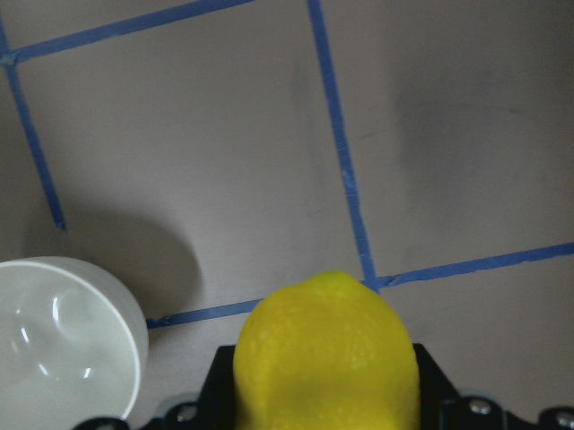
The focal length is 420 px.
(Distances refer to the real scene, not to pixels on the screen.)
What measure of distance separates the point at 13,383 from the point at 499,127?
436 mm

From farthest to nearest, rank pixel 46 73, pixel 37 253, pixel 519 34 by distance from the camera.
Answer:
pixel 37 253 > pixel 46 73 > pixel 519 34

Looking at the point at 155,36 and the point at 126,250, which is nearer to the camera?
the point at 155,36

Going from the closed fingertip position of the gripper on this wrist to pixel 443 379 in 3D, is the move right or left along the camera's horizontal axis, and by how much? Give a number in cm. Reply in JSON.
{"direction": "right", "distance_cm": 3.5}

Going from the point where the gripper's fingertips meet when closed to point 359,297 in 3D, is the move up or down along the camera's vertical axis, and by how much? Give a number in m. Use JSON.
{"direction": "up", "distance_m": 0.028}

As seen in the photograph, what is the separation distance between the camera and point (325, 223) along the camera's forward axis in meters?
0.337

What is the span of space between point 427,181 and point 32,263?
291mm

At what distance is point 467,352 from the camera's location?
353mm

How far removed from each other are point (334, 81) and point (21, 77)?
24.6 centimetres

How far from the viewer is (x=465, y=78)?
30.7 cm

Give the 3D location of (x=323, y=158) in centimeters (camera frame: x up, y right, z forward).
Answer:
(4.5, 2.7, 32.6)

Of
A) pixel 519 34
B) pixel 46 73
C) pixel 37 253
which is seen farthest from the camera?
pixel 37 253

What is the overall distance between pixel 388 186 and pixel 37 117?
286 millimetres

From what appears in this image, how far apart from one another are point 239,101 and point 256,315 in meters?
0.217

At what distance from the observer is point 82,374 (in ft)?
1.204

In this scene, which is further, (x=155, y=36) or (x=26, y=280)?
(x=26, y=280)

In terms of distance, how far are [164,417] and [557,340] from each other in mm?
353

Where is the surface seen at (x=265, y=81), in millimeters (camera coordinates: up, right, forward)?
(102, -17, 317)

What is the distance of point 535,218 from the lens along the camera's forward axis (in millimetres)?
326

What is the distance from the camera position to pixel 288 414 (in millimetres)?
120

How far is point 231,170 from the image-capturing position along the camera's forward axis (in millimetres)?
333

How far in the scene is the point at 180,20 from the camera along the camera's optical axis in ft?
1.023

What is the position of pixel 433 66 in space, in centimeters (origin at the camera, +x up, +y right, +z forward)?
(10.9, 10.7, 30.7)

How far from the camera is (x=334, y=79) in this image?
0.314 m

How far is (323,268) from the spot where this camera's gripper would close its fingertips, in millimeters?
186

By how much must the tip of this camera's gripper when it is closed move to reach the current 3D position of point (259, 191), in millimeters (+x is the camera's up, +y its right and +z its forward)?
(77, -35, 175)
